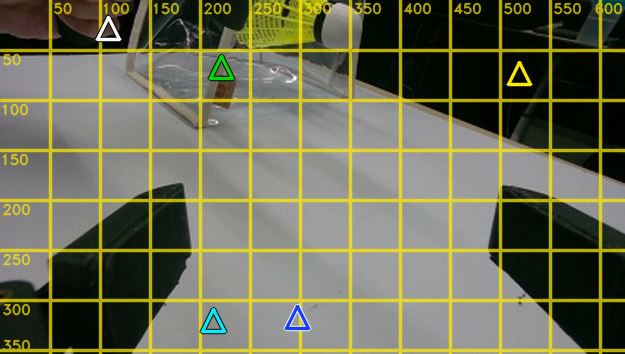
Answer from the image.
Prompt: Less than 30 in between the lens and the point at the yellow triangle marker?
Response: no

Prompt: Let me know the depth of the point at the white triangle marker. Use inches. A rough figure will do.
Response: The point at the white triangle marker sits about 9 in away.

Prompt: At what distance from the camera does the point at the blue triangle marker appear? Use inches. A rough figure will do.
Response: Close to 7 in.

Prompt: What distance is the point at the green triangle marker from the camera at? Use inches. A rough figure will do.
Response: About 13 in.

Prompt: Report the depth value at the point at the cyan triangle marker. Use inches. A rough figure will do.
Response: 6 in from the camera.

